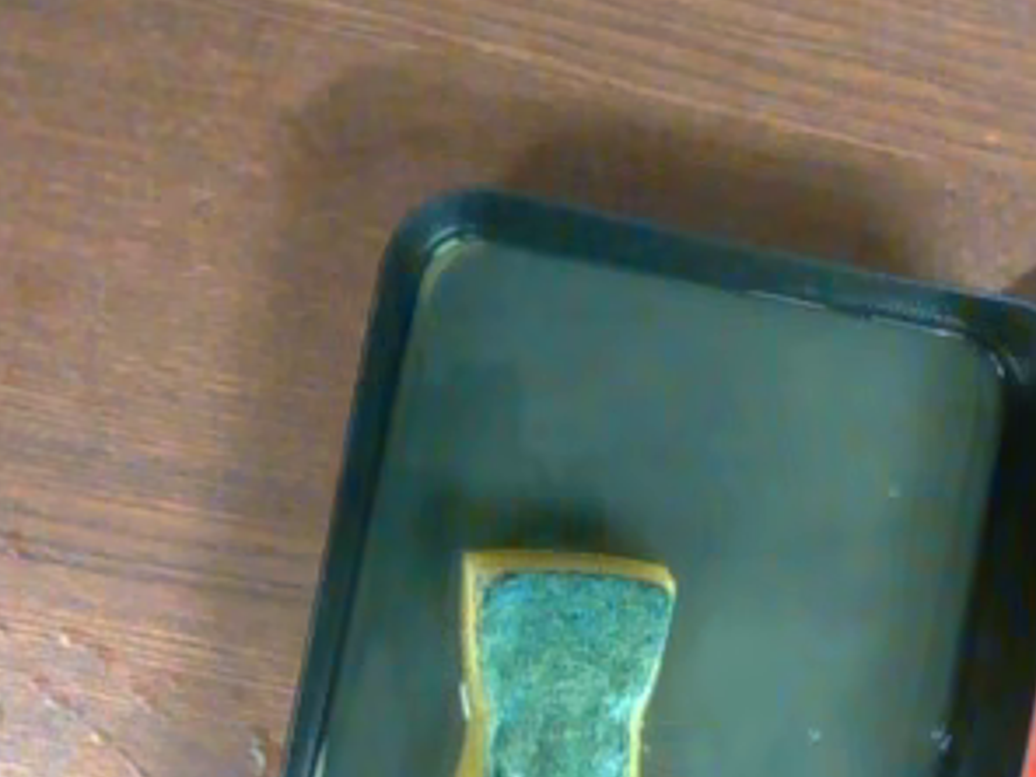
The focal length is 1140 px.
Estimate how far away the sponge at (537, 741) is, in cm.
30.1
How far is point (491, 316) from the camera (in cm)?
32.5
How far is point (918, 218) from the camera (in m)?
0.341
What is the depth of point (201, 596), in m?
0.319
